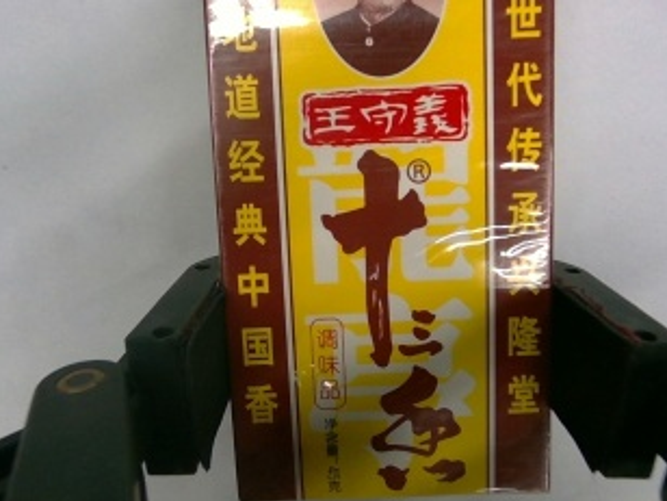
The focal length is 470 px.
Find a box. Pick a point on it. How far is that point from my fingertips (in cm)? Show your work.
Where the fingertips would meet: at (378, 291), depth ≈ 11.4 cm
Box: at (380, 96), depth ≈ 7.2 cm
Forward = object depth − fingertip depth = 7.2 − 11.4 = -4.2 cm
Right of the fingertips ≈ -0.3 cm
Down from the fingertips ≈ -3.3 cm
Straight-line distance = √(forward² + right² + down²) = √((-4.2)² + (-0.3)² + (-3.3)²) = 5.3 cm
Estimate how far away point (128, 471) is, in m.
0.047
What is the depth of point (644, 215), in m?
0.105
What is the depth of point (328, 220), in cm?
7.5
